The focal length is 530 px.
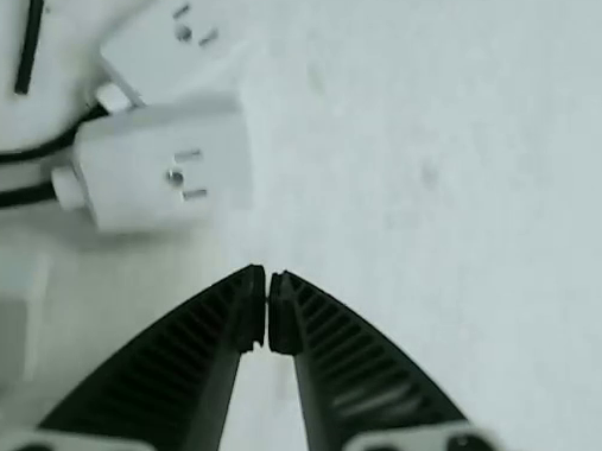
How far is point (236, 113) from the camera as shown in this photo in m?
0.138

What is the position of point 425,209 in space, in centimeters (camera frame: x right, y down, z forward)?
(4.5, -0.6, 19.2)

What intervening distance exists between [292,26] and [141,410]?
0.491ft

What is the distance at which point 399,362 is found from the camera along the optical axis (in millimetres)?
97

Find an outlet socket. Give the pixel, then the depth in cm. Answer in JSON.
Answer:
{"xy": [163, 169], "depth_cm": 14.1}

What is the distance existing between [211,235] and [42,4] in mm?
89

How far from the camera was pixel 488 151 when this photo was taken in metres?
0.205

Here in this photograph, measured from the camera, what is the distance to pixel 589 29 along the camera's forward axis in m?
0.234

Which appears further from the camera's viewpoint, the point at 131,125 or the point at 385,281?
the point at 385,281

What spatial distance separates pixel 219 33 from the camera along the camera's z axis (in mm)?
160

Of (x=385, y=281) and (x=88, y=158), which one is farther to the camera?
(x=385, y=281)

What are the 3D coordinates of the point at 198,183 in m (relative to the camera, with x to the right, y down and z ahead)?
(-0.028, -0.011, 0.145)

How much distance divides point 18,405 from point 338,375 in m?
0.099

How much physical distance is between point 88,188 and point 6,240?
0.110 ft

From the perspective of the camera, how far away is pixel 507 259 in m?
0.197

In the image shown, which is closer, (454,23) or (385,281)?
(385,281)

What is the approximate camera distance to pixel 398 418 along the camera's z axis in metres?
0.084

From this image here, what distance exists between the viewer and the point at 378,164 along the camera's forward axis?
191mm
